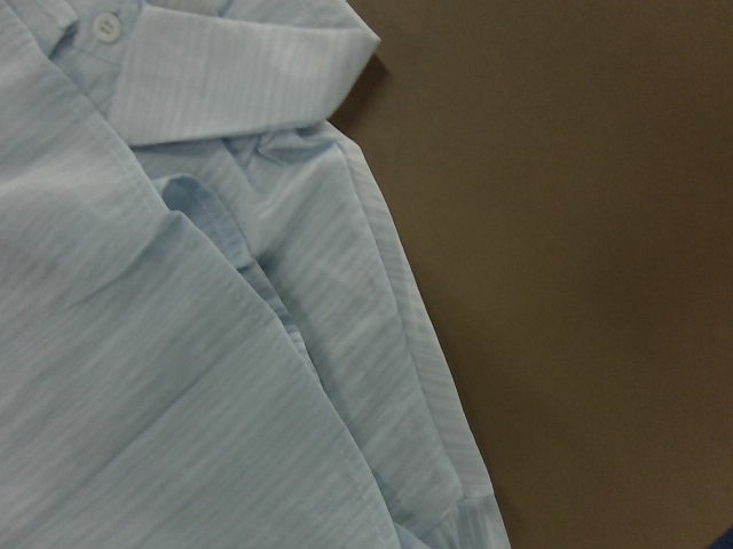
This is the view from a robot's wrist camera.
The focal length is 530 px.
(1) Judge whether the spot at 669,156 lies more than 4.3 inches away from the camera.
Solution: Yes.
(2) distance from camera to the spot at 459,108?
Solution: 8.4 inches.
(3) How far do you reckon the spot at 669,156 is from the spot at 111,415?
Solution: 9.4 inches.
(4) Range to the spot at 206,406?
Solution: 8.2 inches.
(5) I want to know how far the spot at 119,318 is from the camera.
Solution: 8.5 inches.
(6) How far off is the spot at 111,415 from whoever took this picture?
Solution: 8.2 inches.
